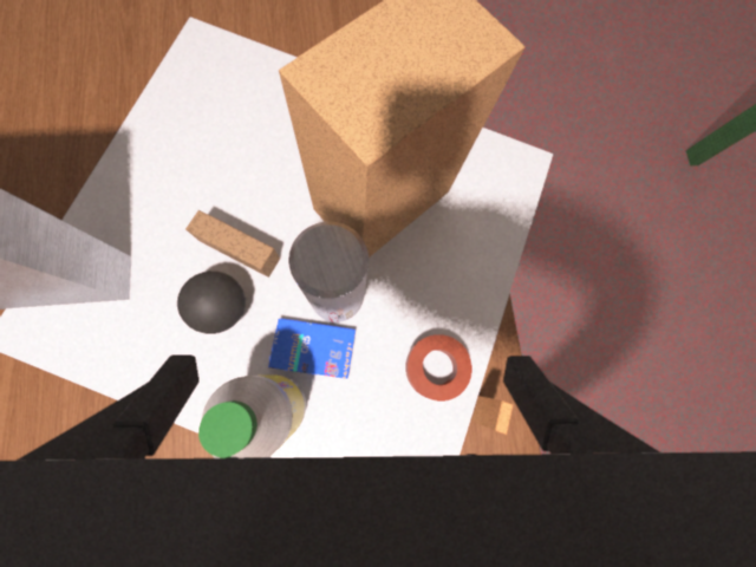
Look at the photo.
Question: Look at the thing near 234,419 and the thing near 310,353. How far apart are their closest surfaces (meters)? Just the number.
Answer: 0.005

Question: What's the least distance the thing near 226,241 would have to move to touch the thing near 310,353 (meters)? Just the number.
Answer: 0.043

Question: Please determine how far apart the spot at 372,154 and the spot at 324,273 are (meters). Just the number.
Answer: 0.083

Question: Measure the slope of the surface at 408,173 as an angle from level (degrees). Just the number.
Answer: 90

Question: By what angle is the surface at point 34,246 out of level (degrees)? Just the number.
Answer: 90

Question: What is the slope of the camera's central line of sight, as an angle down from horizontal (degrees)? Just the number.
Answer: 77

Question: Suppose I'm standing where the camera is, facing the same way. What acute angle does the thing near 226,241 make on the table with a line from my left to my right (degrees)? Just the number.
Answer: 27

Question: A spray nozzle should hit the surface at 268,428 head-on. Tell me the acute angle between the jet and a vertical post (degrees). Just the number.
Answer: 59

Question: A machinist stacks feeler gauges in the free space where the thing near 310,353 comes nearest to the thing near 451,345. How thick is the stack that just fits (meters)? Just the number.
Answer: 0.052

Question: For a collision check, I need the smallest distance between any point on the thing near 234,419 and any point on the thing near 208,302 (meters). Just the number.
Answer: 0.049

